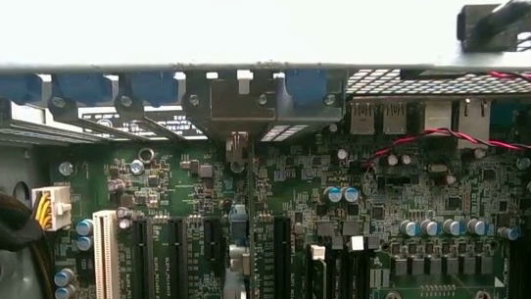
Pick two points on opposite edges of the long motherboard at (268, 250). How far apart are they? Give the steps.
True size: about 27.2 cm
Opposite edges: (56, 241), (507, 261)
Size in pixels = sqrt((507 - 56)^2 + (261 - 241)^2) = 451 px
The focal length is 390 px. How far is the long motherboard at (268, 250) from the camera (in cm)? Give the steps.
Depth = focal length * true size / size in pixels = 390 * 27.2 / 451 = 23.5 cm
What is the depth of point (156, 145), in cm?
22.4
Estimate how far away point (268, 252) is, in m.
0.229
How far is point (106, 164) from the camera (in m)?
0.225
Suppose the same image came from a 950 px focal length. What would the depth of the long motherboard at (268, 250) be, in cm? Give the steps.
Depth = focal length * true size / size in pixels = 950 * 27.2 / 451 = 57.3 cm
